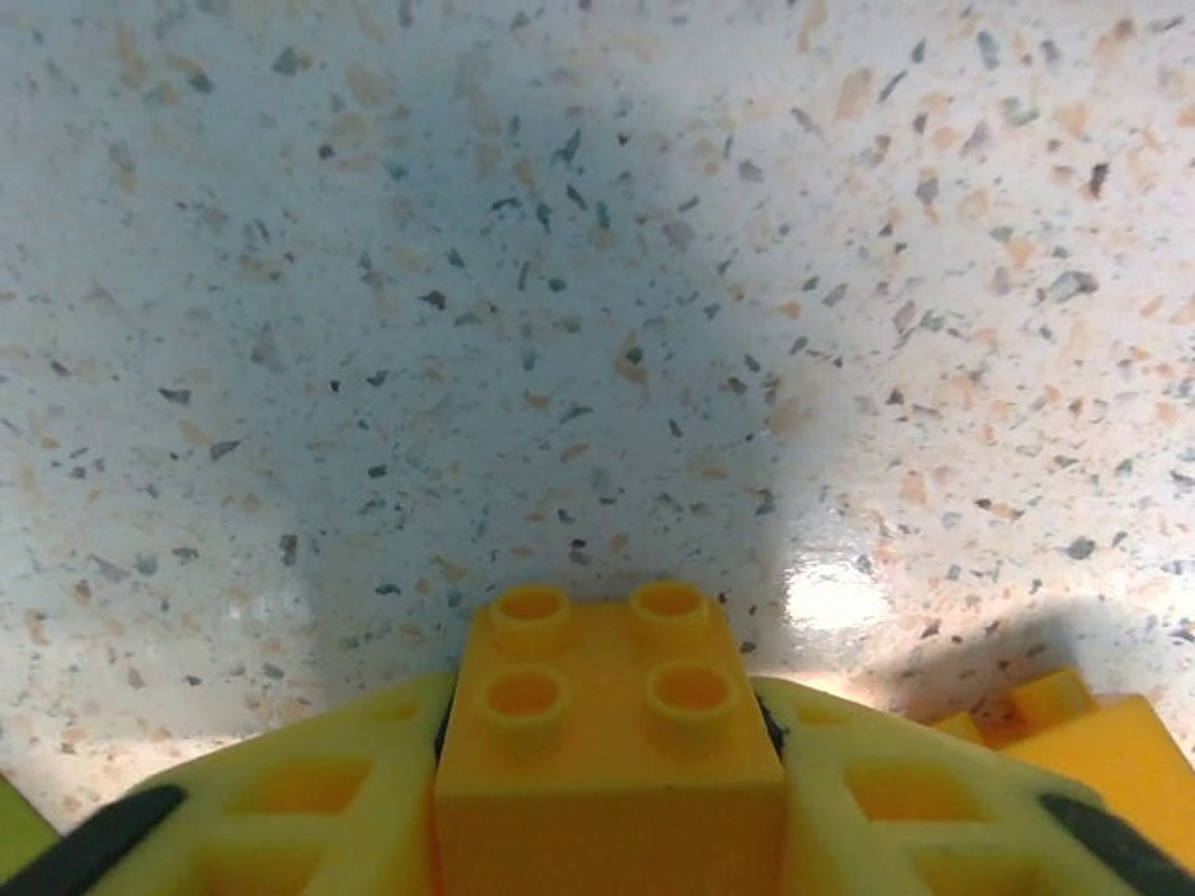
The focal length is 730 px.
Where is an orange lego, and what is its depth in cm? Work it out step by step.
Position in the image: (604, 719)
Edges: (447, 739), (768, 739)
Size in pixels = 768 − 447 = 321 px
Physical size ≈ 3.1 cm
Depth = focal length × physical size / size in pixels = 730 × 3.1 / 321 = 7.0 cm
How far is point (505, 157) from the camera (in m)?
0.076
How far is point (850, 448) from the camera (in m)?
0.090
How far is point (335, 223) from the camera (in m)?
0.076
